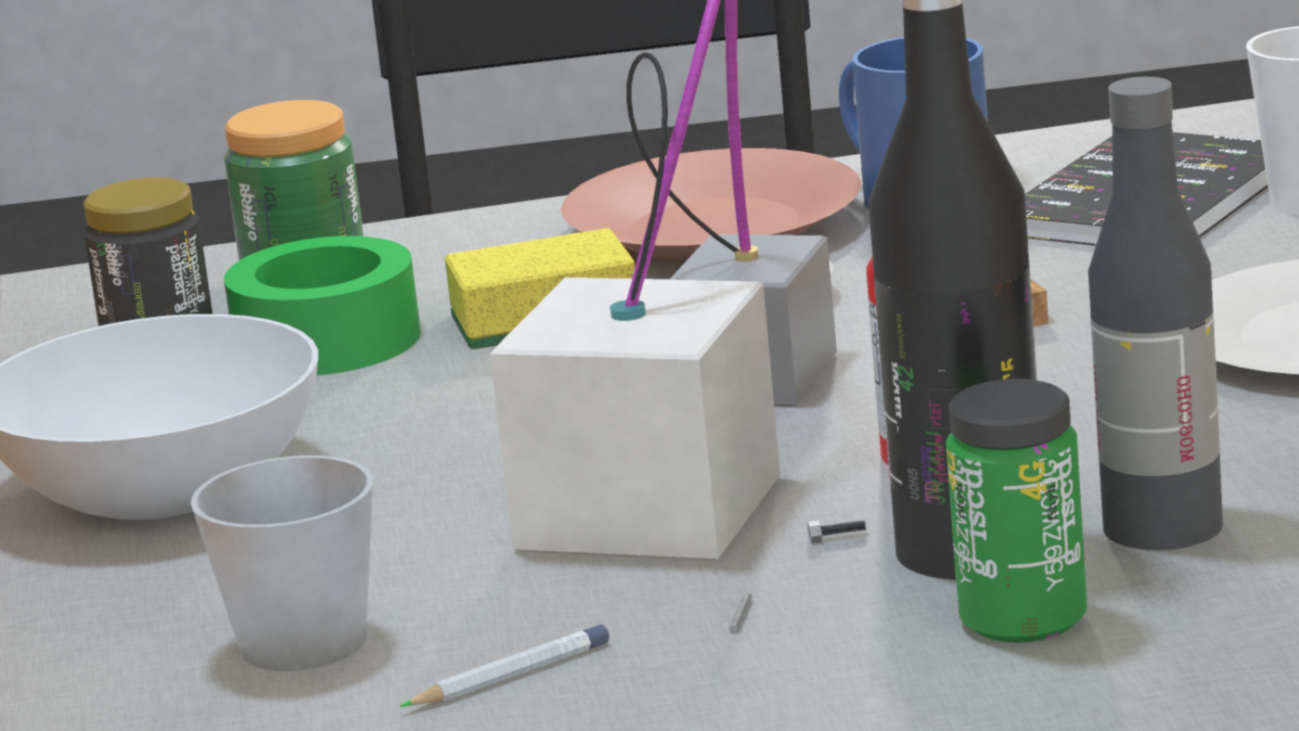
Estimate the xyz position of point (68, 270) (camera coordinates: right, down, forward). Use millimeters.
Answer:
(-377, -62, 2445)

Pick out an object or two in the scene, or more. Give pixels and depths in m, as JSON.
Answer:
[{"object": "jar", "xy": [290, 174], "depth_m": 2.311}, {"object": "cup", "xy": [291, 557], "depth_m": 1.797}]

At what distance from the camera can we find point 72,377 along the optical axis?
211.7cm

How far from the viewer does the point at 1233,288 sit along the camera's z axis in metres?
2.170

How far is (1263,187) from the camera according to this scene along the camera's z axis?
2367 millimetres

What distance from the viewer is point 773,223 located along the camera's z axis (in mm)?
2385

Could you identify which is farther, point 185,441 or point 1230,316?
point 1230,316

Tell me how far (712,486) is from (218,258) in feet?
2.112

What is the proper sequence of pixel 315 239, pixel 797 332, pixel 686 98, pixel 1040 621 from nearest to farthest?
1. pixel 1040 621
2. pixel 686 98
3. pixel 797 332
4. pixel 315 239

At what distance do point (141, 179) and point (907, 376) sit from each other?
2.008 feet

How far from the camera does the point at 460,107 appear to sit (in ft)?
18.838

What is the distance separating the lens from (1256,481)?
1.933 m

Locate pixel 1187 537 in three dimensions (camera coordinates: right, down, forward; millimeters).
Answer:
(266, 85, 1863)

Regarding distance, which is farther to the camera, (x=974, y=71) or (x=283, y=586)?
(x=974, y=71)

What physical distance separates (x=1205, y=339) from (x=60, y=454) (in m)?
0.597

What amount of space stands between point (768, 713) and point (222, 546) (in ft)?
0.916

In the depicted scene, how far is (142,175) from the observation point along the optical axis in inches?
225.80

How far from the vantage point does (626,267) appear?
223.5cm
